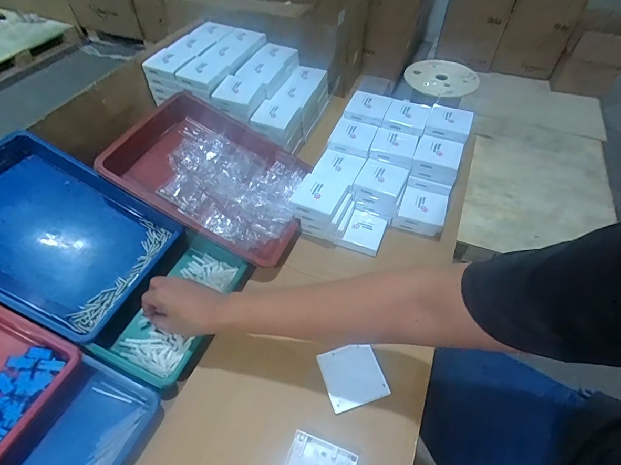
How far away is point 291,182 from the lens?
742mm

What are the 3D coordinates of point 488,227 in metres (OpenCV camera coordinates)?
(0.776, -0.022, 1.516)

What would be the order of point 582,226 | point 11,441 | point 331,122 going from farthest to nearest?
point 582,226 > point 331,122 > point 11,441

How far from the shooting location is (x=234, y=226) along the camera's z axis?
65.6 centimetres

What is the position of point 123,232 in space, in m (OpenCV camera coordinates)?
(-0.323, 0.000, 0.602)

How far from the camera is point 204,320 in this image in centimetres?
47.5

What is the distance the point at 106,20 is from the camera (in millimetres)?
2269

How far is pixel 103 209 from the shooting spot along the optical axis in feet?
1.991

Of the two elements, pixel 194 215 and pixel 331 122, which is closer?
pixel 194 215

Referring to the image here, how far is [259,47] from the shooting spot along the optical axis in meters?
0.808

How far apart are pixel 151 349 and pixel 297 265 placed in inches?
10.73

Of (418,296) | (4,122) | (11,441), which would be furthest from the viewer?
(4,122)

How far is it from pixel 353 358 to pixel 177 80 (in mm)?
666

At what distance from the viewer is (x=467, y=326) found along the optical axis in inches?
13.94

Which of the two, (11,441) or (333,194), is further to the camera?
(333,194)

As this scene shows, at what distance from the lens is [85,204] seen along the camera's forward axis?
0.598 m

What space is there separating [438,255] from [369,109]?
13.16 inches

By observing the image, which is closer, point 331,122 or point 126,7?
point 331,122

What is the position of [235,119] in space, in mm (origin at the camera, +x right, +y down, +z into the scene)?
(-161, -244, 750)

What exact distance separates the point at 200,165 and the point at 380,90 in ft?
7.457

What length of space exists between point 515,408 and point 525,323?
24.2 centimetres

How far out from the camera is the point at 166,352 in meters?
0.529

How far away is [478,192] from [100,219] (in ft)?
5.329
